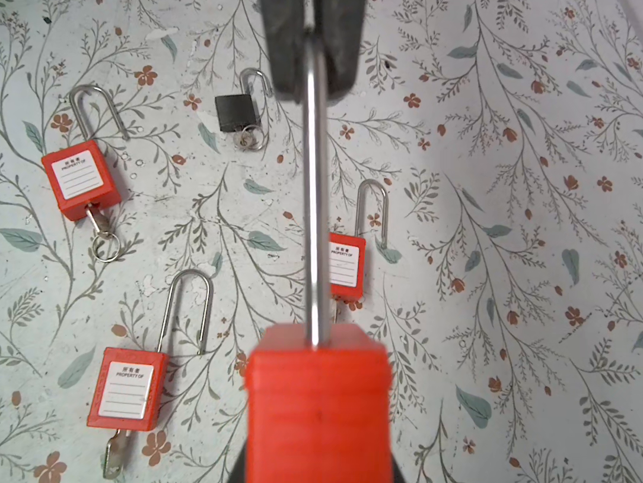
Would taping a card over the right half of the image leave the open-shackle padlock at 134,370 mostly uncovered?
Yes.
Is it true that the open-shackle padlock at 134,370 is anywhere but the left half of the image?
No.
After a vertical cut through the gripper's center, which piece, right or left, should I keep to hold on to the red padlock at 79,174?
Left.
